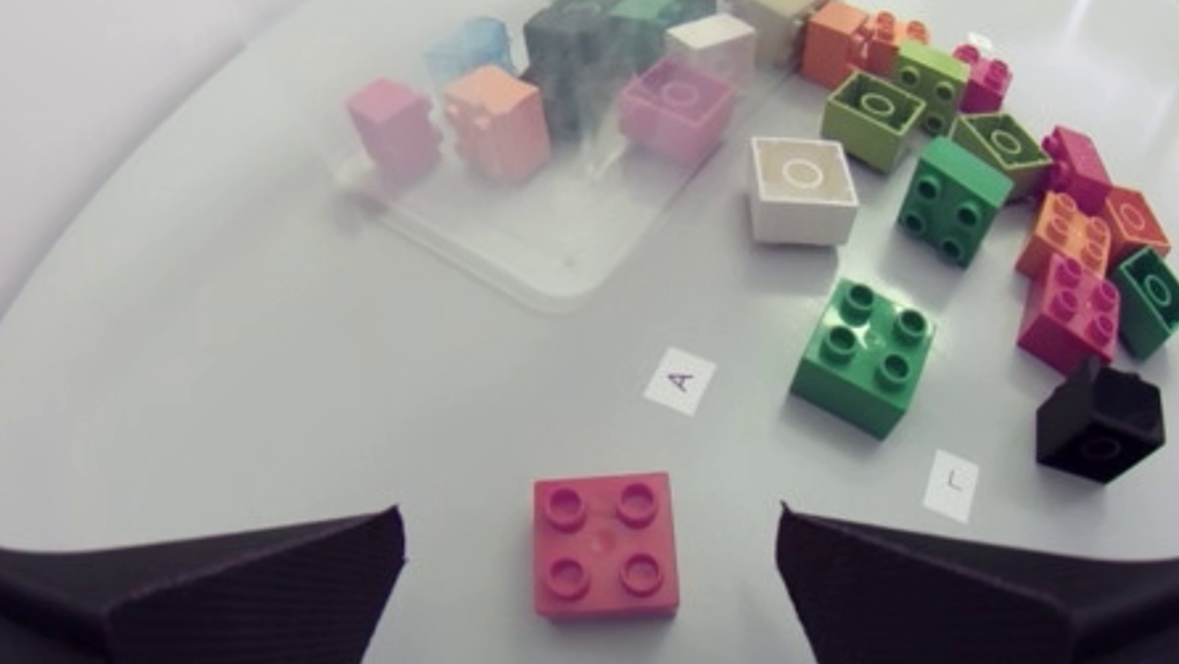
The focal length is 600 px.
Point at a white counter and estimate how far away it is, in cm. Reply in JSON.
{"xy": [244, 392], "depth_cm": 18.3}
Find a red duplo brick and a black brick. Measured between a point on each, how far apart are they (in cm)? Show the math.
Red duplo brick: pixel (606, 546), depth ≈ 12.8 cm
Black brick: pixel (1101, 416), depth ≈ 11.4 cm
Offset across the image ≈ 13.3 cm
Depth offset = 12.8 - 11.4 = 1.4 cm
Total distance = sqrt(offset across the image^2 + depth offset^2) = sqrt(13.3^2 + 1.4^2) = 13.4 cm
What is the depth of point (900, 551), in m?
0.068
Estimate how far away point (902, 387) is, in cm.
13.8
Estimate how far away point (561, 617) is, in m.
0.126
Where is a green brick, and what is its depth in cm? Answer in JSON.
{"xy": [871, 358], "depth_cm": 14.4}
